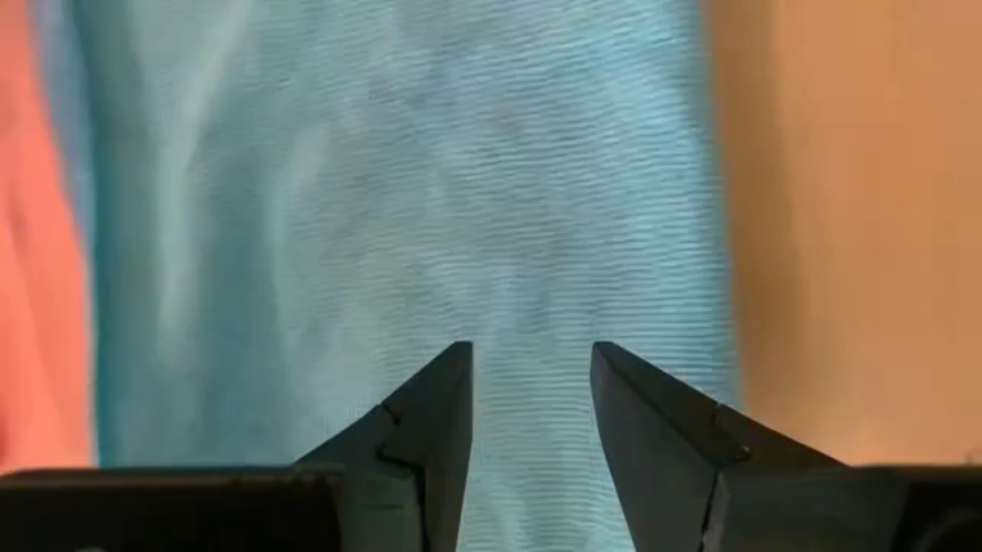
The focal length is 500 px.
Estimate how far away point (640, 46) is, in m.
0.129
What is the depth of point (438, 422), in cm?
6.8
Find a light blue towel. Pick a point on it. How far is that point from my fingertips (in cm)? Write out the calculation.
Where the fingertips would meet: at (540, 367), depth ≈ 11.0 cm
Light blue towel: at (407, 174), depth ≈ 14.3 cm
Forward = object depth - fingertip depth = 14.3 - 11.0 = 3.3 cm
Right of the fingertips ≈ -3.5 cm
Down from the fingertips ≈ -5.0 cm
Total distance = sqrt(forward^2 + right^2 + down^2) = sqrt(3.3^2 + (-3.5)^2 + (-5.0)^2) = 6.9 cm
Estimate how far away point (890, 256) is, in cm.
12.3
